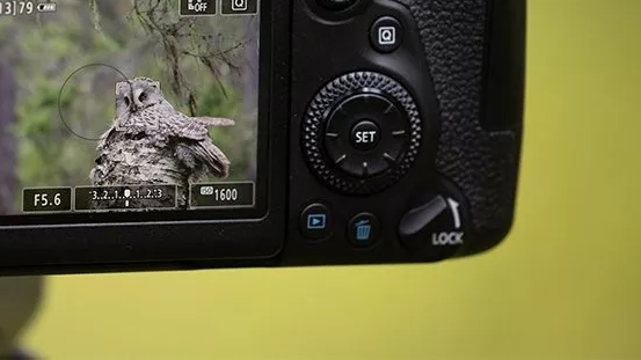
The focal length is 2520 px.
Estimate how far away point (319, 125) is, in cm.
48.5
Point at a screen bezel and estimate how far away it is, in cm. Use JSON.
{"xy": [72, 228], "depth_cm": 47.4}
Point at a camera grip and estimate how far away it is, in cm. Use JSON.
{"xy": [446, 37], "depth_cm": 49.3}
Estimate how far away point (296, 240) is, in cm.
48.8
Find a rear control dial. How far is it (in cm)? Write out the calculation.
Position in the image: (362, 132)
Endpoints: (329, 185), (394, 80)
Size in pixels = sqrt((394 - 329)^2 + (185 - 80)^2) = 123 px
True size ≈ 2.4 cm
Distance from the camera = focal length * true size / size in pixels = 2520 * 2.4 / 123 = 49.2 cm
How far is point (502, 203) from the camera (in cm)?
50.7
